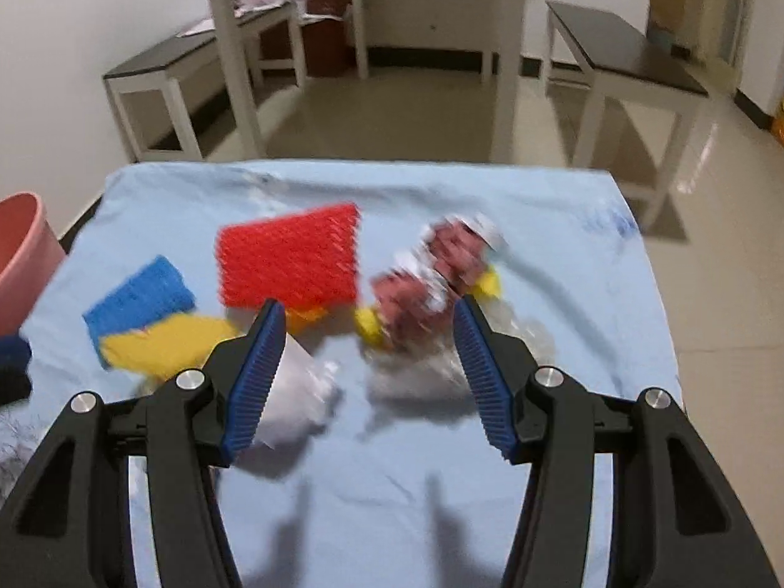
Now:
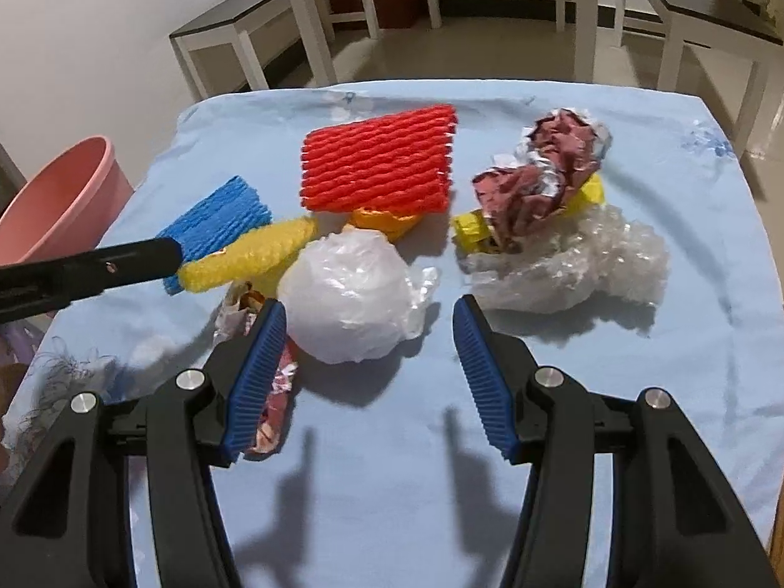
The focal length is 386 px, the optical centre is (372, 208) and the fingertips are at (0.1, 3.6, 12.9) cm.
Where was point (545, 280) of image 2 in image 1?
[432, 376]
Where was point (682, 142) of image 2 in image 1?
[585, 224]
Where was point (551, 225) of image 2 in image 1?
[438, 329]
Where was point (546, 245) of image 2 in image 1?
[433, 347]
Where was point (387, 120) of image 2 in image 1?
[296, 219]
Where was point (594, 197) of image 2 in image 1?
[489, 289]
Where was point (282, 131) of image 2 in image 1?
[202, 209]
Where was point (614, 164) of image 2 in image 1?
[513, 255]
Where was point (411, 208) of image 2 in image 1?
[317, 304]
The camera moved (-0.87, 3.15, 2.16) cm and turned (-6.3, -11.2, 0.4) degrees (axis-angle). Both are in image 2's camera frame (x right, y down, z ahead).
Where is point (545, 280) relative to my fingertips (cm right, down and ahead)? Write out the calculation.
Match in image 1: (432, 376)
Lens distortion: too large to triangulate
Depth ~ 14.7 cm
Right of the camera ~ 7.2 cm
Down from the camera ~ 3.0 cm
Offset = (right, down, depth) - fingertips = (7.2, 3.0, 14.7) - (0.1, 3.6, 12.9) = (7.1, -0.6, 1.8) cm
Between the fingers? no
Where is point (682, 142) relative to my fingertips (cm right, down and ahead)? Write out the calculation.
Match in image 1: (585, 224)
Lens distortion: too large to triangulate
Depth ~ 20.7 cm
Right of the camera ~ 22.2 cm
Down from the camera ~ -4.7 cm
Offset = (right, down, depth) - fingertips = (22.2, -4.7, 20.7) - (0.1, 3.6, 12.9) = (22.1, -8.3, 7.8) cm
Between the fingers? no
